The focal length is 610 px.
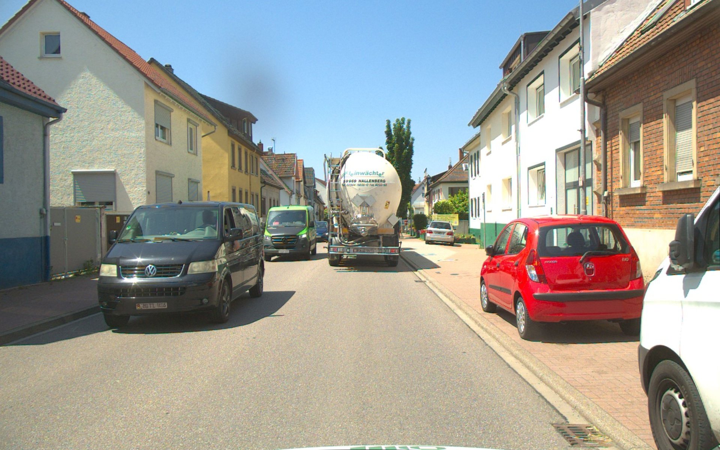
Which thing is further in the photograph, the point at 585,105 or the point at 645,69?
the point at 585,105

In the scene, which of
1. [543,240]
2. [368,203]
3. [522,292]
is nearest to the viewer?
[522,292]

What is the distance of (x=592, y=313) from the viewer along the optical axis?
24.5ft

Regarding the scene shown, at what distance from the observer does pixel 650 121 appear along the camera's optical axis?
12426 millimetres

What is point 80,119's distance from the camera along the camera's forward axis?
2335 cm

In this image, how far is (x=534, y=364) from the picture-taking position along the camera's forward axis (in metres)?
6.53

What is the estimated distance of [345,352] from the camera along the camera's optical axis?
23.9 ft

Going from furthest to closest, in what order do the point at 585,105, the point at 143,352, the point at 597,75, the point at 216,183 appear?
the point at 216,183 → the point at 585,105 → the point at 597,75 → the point at 143,352

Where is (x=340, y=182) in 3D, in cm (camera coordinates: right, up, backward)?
(-81, 117, -1934)

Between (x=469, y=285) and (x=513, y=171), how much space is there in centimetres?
1093

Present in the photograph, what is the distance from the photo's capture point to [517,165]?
22.9m

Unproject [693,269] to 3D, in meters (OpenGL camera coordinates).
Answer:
(1.91, -0.27, -3.54)

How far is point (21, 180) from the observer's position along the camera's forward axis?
14.7 meters

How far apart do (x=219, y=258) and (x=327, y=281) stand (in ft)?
22.4

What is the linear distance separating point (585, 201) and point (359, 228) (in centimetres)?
736

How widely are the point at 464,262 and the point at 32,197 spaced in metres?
13.9

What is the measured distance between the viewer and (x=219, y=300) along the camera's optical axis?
9549mm

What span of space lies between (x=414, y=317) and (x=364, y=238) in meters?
9.48

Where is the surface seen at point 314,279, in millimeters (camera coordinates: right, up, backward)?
(-1408, -1529, -16612)

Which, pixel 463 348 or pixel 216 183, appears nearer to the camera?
pixel 463 348

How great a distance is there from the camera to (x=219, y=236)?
1004 cm

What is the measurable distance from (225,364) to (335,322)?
9.94 ft

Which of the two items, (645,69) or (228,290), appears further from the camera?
(645,69)
